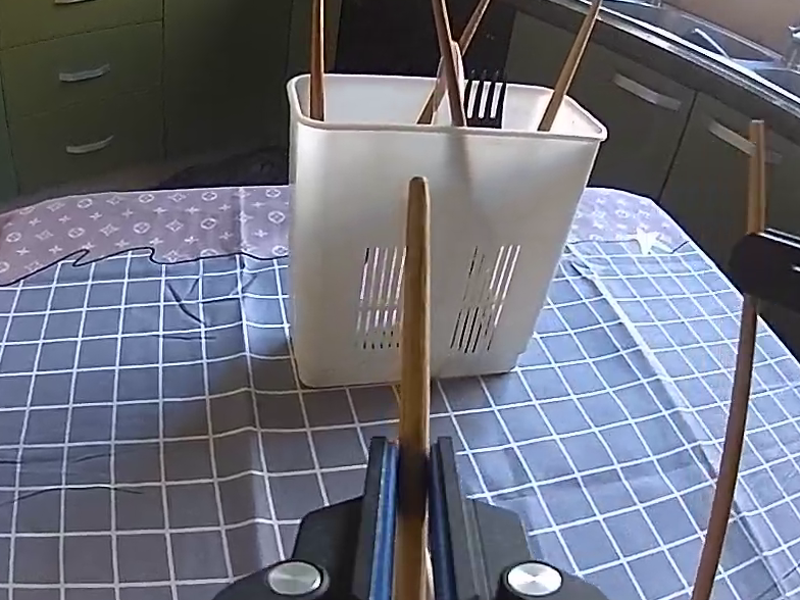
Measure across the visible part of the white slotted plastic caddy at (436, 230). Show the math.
Real size ≈ 13.5 cm
Opposite edges: (290, 230), (568, 230)
Size in pixels = 568 − 290 = 278 px
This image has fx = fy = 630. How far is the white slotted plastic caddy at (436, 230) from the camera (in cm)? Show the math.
Distance = focal length × real size / size in pixels = 630 × 13.5 / 278 = 30.6 cm
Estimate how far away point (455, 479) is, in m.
0.104
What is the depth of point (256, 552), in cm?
25.9
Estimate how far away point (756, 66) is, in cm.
91.4
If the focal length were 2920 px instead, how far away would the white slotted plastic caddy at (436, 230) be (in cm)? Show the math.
Distance = focal length × real size / size in pixels = 2920 × 13.5 / 278 = 141.8 cm
